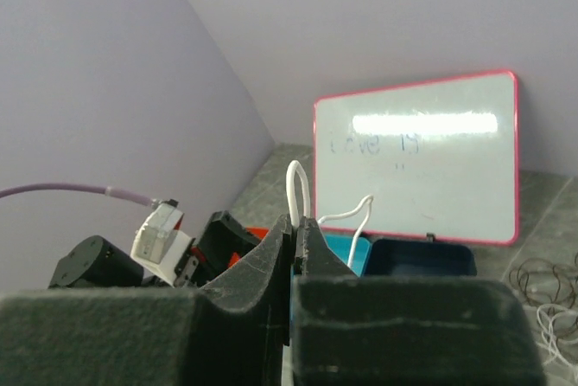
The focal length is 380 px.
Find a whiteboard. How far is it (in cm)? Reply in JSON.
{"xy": [416, 141], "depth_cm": 72.4}
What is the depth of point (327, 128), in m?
0.837
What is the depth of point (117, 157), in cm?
82.7
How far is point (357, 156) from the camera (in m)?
0.797
